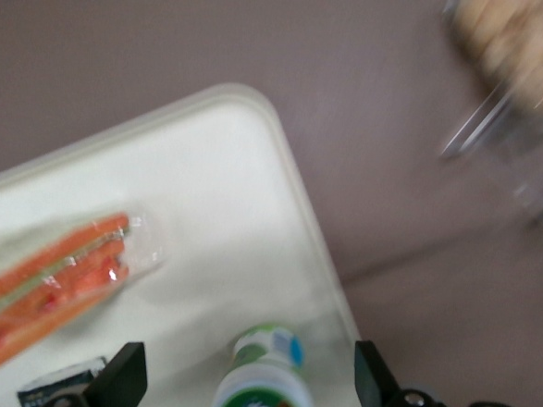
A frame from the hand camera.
need to line up on the small green-bodied gum bottle at (264, 402), how much each way
Answer in centimeters. Round it.
Answer:
right: 0, down: 4
From the camera, how far is the small green-bodied gum bottle at (264, 402)? Answer in centimeters. Round it. Number only.
Answer:
18
